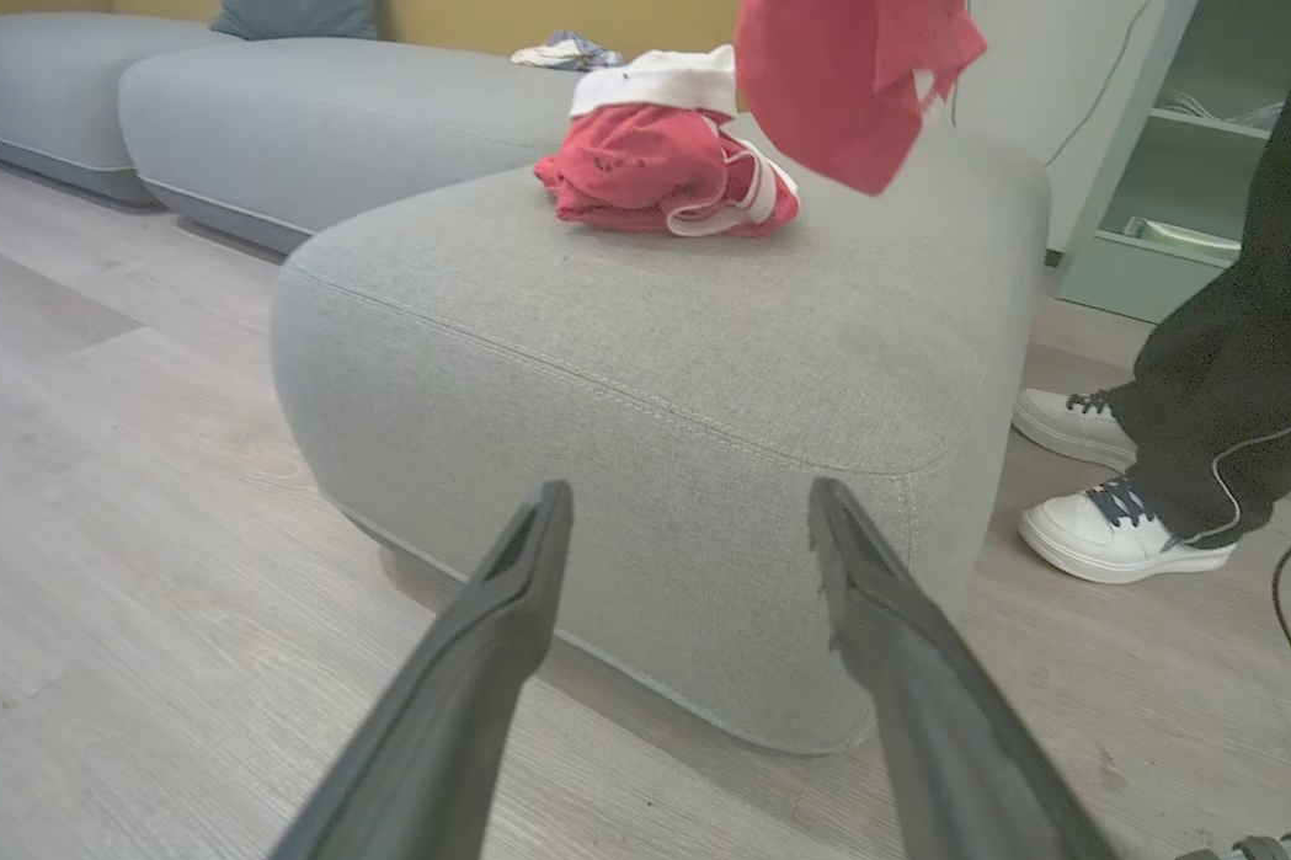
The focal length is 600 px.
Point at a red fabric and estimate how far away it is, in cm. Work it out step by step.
Position in the image: (638, 167)
Edge pixels: (644, 105), (644, 230)
Size in pixels = 230 - 105 = 125 px
Physical size ≈ 8.6 cm
Depth = focal length × physical size / size in pixels = 600 × 8.6 / 125 = 41.3 cm
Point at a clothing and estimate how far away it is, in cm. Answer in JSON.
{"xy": [1278, 364], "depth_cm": 56.2}
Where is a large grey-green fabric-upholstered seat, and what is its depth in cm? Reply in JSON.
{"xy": [517, 348], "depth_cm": 36.7}
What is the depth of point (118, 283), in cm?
107.1
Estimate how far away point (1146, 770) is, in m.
0.533
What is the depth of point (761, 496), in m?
0.322
